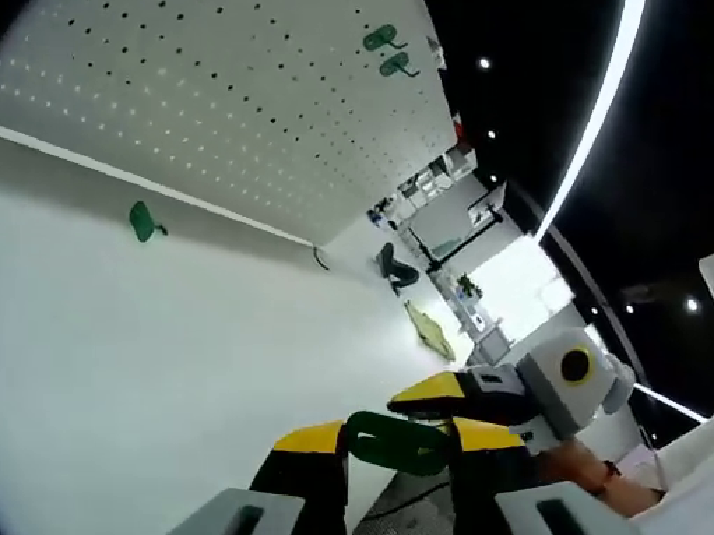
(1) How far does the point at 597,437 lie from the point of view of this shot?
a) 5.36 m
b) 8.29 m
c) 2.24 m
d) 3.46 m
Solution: d
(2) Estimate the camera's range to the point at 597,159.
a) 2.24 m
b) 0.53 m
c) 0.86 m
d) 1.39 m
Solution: a
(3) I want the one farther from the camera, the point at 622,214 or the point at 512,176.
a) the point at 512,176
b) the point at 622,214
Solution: a
